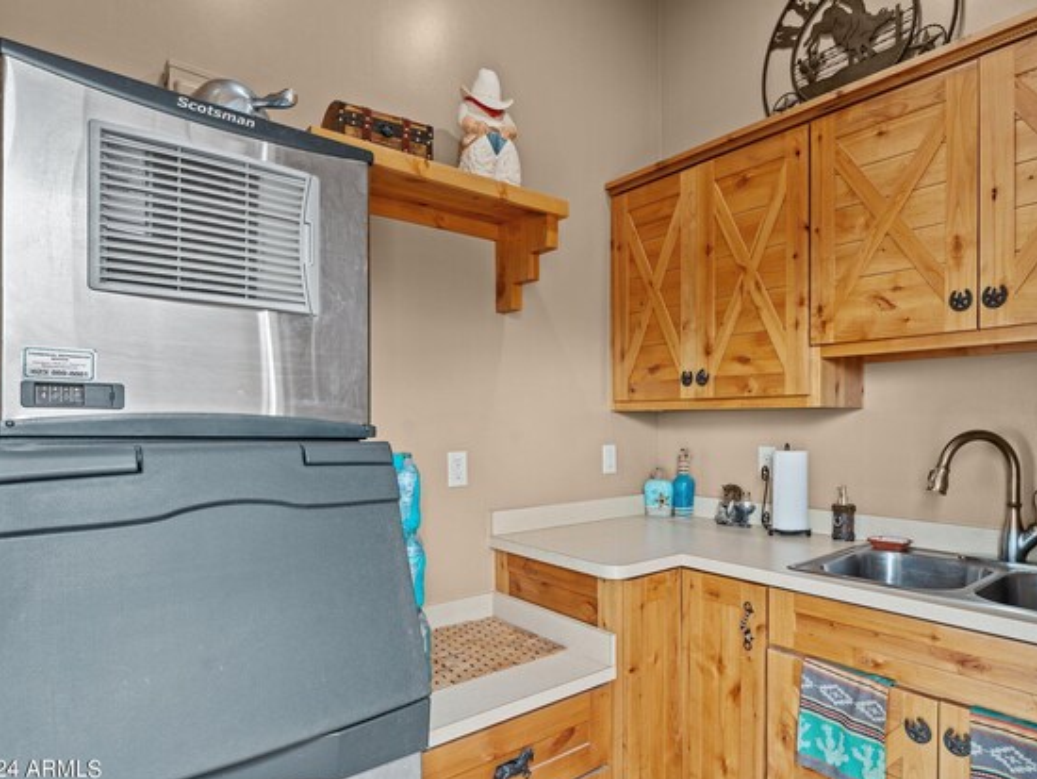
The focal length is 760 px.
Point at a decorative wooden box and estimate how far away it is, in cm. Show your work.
Position in the image: (379, 129)
Edges: (327, 112), (432, 142)
Apparent size = sqrt((432 - 327)^2 + (142 - 112)^2) = 109 px
Physical size: about 29.4 cm
Depth = focal length * physical size / apparent size = 760 * 29.4 / 109 = 205.0 cm
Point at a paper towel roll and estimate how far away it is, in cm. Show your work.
Position in the image: (790, 493)
Edges: (789, 532), (790, 451)
Apparent size = sqrt((790 - 789)^2 + (532 - 451)^2) = 81 px
Physical size: about 27.3 cm
Depth = focal length * physical size / apparent size = 760 * 27.3 / 81 = 256.1 cm
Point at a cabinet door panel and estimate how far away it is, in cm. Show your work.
Position in the image: (896, 214)
Edges: (875, 338), (922, 80)
Apparent size = sqrt((922 - 875)^2 + (338 - 80)^2) = 262 px
Physical size: about 74.4 cm
Depth = focal length * physical size / apparent size = 760 * 74.4 / 262 = 215.8 cm
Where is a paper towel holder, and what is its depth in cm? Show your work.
Position in the image: (768, 506)
Edges: (764, 464), (783, 536)
Apparent size = sqrt((783 - 764)^2 + (536 - 464)^2) = 74 px
Physical size: about 26.1 cm
Depth = focal length * physical size / apparent size = 760 * 26.1 / 74 = 268.1 cm
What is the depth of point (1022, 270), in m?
1.914
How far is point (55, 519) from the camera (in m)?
1.132
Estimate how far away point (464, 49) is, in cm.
252.8
